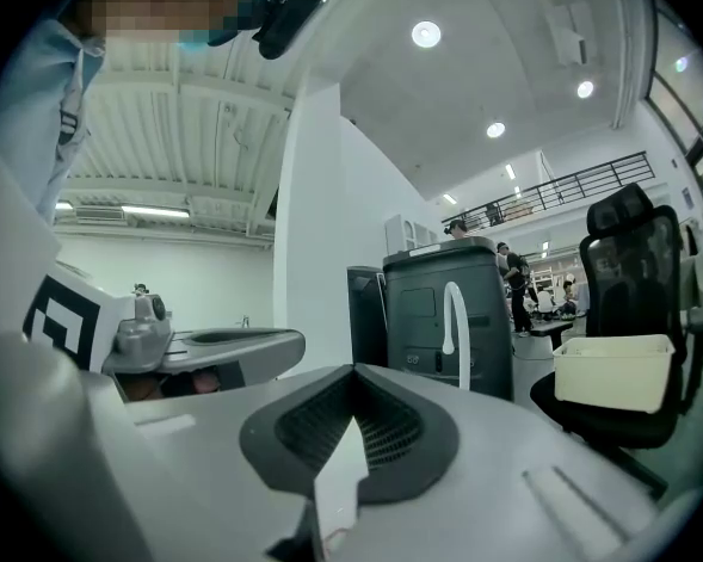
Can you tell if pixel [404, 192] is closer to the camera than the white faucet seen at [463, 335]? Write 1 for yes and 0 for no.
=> 0
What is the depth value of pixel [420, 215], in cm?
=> Close to 270.5 centimetres.
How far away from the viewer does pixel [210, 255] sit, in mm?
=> About 3346 millimetres.
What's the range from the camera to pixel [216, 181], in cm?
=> I'd say 206.0 centimetres.
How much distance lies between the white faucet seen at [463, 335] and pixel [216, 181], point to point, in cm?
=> ~315.8 centimetres
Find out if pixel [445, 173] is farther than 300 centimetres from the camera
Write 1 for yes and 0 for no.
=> 1
